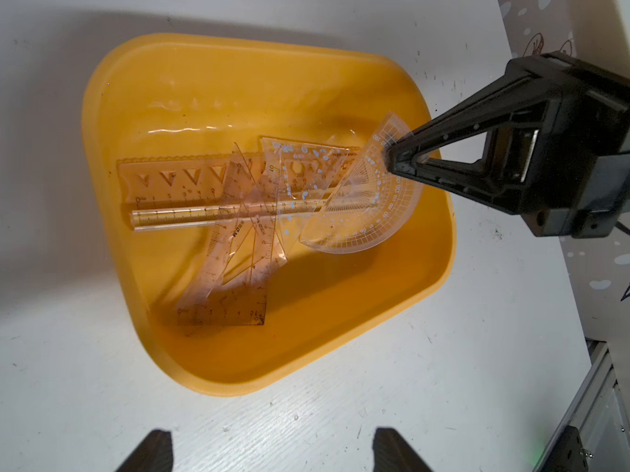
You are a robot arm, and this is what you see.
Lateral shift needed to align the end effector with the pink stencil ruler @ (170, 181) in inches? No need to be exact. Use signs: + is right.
-3
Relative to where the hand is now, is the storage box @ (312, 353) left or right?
right
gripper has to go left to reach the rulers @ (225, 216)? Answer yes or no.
yes
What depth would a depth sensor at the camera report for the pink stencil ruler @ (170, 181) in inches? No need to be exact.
8
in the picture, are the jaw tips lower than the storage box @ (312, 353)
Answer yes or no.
yes
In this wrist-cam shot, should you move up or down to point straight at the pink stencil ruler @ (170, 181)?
up
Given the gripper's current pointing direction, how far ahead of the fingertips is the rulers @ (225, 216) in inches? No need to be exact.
6
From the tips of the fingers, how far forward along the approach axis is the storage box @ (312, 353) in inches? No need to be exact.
3
